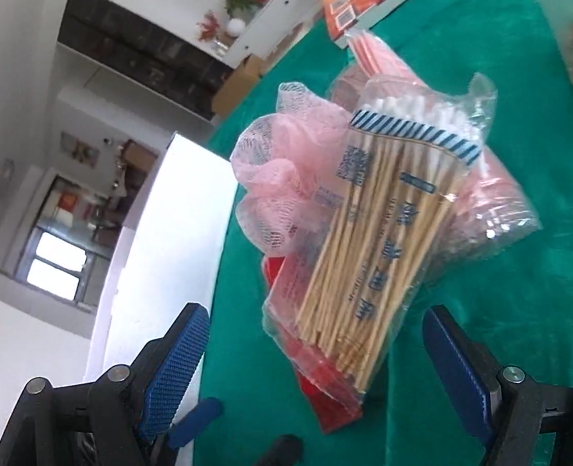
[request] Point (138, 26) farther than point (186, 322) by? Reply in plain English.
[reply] How much farther point (138, 26) is than point (186, 322) from the camera: 2403 mm.
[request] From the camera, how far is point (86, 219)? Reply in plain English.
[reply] Point (86, 219) lies at roughly 4941 mm from the camera.
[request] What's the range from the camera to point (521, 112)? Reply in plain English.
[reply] Relative to the camera, point (521, 112) sits at a depth of 118 mm.
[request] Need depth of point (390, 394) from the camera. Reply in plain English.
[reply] The photo places point (390, 394) at a depth of 129 mm.
